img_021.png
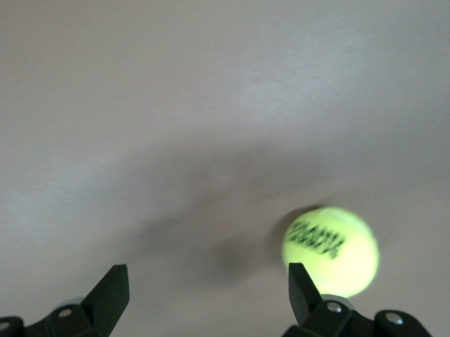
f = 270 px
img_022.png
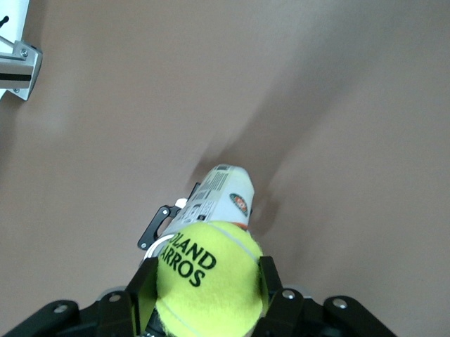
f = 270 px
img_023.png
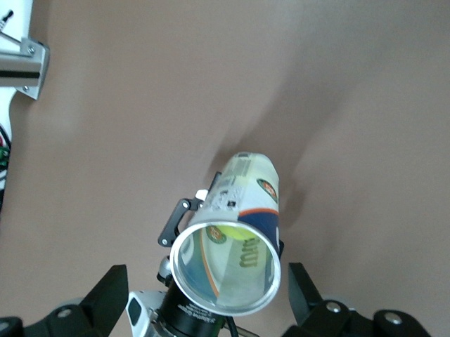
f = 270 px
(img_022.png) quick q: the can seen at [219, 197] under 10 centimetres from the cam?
no

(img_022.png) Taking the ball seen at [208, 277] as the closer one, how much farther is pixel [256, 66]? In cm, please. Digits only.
22.3

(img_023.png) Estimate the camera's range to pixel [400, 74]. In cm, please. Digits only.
31.2

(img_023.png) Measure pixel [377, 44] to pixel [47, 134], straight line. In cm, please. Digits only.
48.3

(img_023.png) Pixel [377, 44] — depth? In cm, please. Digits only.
30.8

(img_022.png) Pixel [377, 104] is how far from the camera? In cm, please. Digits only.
34.7

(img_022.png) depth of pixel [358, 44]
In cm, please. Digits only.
33.2

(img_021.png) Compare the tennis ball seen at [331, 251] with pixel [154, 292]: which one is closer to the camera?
tennis ball seen at [331, 251]

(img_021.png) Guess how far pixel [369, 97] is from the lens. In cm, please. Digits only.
22.0

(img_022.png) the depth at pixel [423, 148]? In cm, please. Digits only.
35.2

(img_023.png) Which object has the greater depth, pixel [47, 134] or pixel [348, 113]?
pixel [47, 134]

